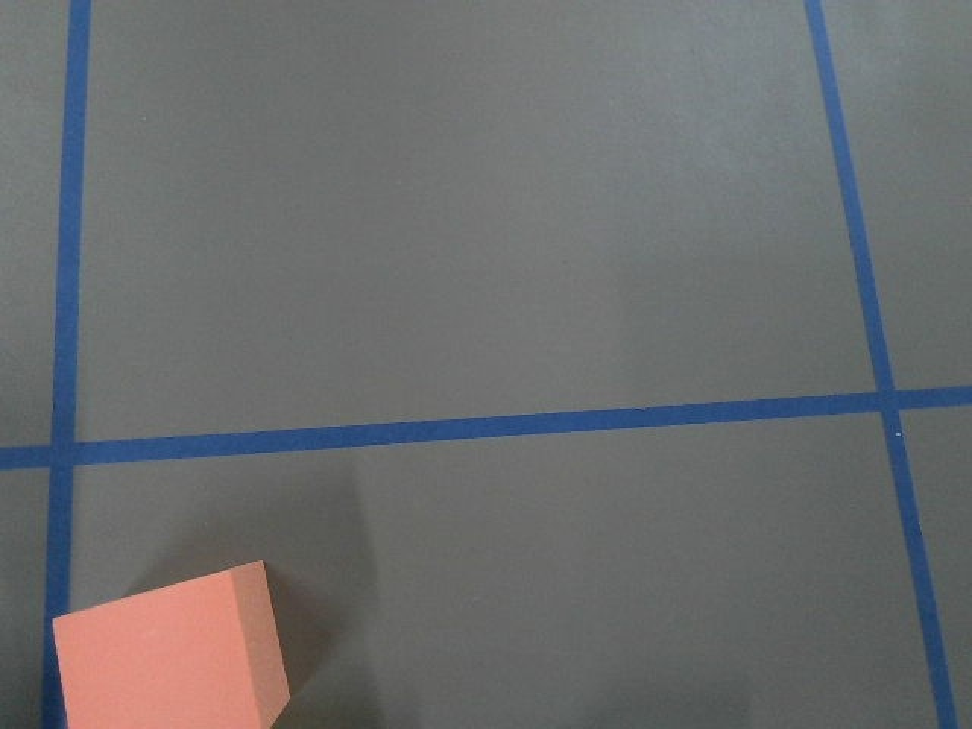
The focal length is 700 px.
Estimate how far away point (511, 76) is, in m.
0.379
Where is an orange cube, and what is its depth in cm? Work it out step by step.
Pixel: (167, 646)
Endpoints: (62, 685), (279, 641)
Size in the image = sqrt((279 - 62)^2 + (685 - 641)^2) = 221 px
Real size: about 8.2 cm
Distance = focal length * real size / size in the image = 700 * 8.2 / 221 = 26.0 cm
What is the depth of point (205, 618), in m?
0.255
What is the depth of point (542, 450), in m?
0.342
